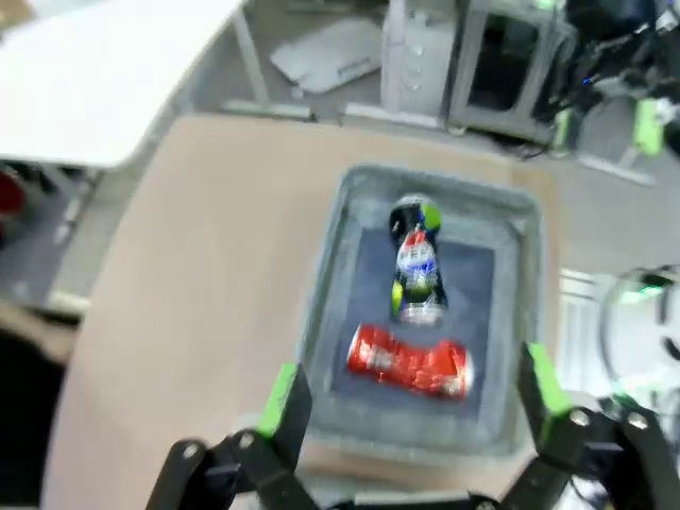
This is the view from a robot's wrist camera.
Point (622, 175) is farther from the camera than the dark can @ (418, 259) by 1.08 m.
Along the camera's viewing axis, the red can @ (409, 360) is 0.36 m out.
Point (452, 294) lies at roughly 0.42 m from the camera.
Checking point (17, 224) against point (405, 282), the farther from the camera turns out to be point (17, 224).
From the viewpoint of this photo, point (494, 94) is 1.42 m away.
From the viewpoint of this photo, point (318, 210) is 0.48 m away.
